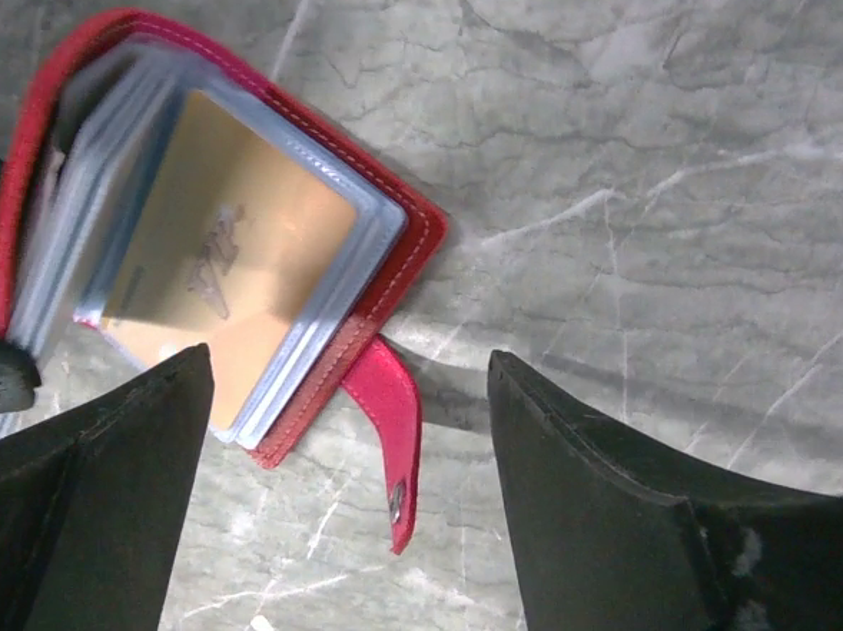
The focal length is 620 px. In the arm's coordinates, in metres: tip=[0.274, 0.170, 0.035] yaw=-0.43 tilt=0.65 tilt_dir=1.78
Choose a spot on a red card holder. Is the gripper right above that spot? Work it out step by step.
Red card holder: at (357, 365)
Where the gripper would land: (383, 327)
Offset right in the picture ≈ -0.008 m
Offset up in the picture ≈ -0.014 m
Picture right, in the arm's axes = (cos(yaw), sin(yaw)) = (cos(-0.43), sin(-0.43)) = (0.909, -0.417)
Picture up, in the arm's axes = (-sin(yaw), cos(yaw)) = (0.417, 0.909)
Move = offset right × picture right + offset up × picture up = -0.008 × (0.909, -0.417) + (-0.014) × (0.417, 0.909) = (-0.013, -0.009) m
Target = tip + move = (0.274, 0.170) + (-0.013, -0.009) = (0.261, 0.161) m
Distance to move = √((-0.013)² + (-0.009)²) = 0.016 m
Lined up (within 0.02 m)? 0.016 < 0.02, so yes
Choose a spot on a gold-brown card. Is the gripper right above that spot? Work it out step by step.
Gold-brown card: at (244, 226)
Where the gripper would land: (383, 327)
Offset right in the picture ≈ -0.036 m
Offset up in the picture ≈ 0.026 m
Picture right, in the arm's axes = (cos(yaw), sin(yaw)) = (cos(-0.43), sin(-0.43)) = (0.909, -0.417)
Picture up, in the arm's axes = (-sin(yaw), cos(yaw)) = (0.417, 0.909)
Move = offset right × picture right + offset up × picture up = -0.036 × (0.909, -0.417) + 0.026 × (0.417, 0.909) = (-0.022, 0.039) m
Target = tip + move = (0.274, 0.170) + (-0.022, 0.039) = (0.252, 0.209) m
Distance to move = √((-0.022)² + 0.039²) = 0.045 m
Lined up (within 0.02 m)? 0.045 ≥ 0.02, so no
